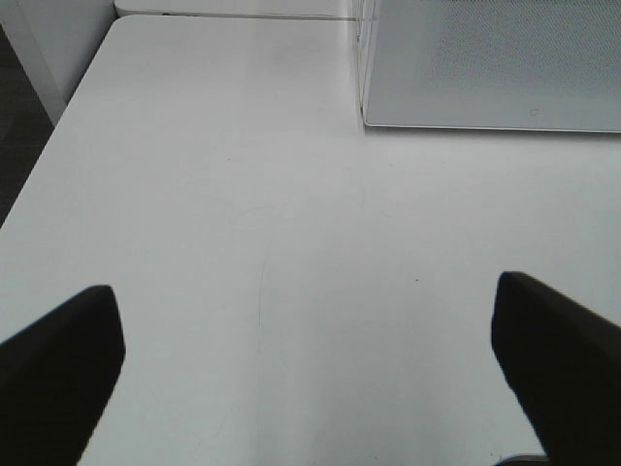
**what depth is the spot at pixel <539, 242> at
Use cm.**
44.5 cm

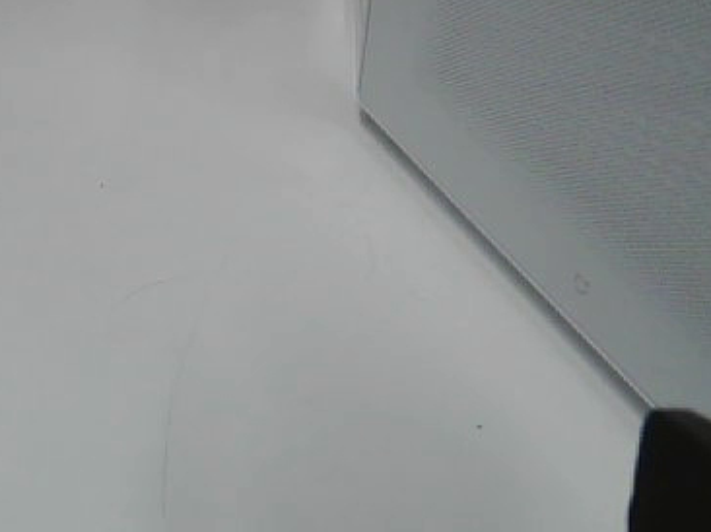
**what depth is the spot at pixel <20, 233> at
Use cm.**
47.4 cm

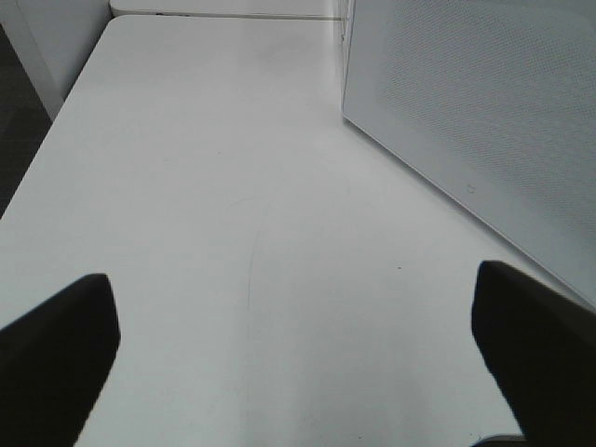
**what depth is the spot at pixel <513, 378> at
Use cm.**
10.6 cm

